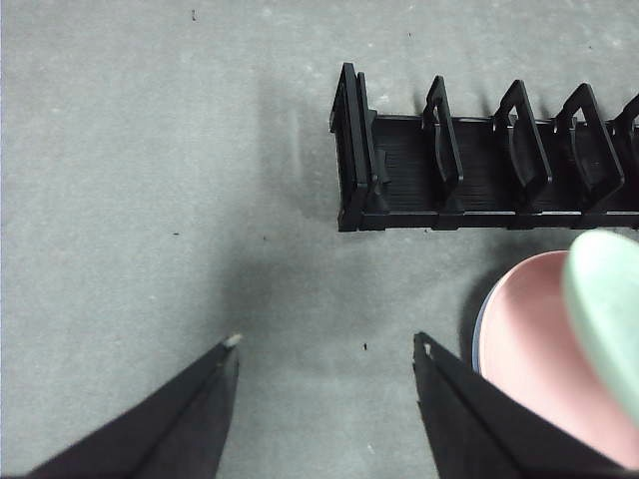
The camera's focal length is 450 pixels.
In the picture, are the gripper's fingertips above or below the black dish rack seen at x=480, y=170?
below
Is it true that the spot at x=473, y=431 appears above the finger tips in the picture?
no
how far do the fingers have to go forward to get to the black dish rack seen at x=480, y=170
322 mm
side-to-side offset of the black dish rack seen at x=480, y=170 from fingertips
right 145 mm
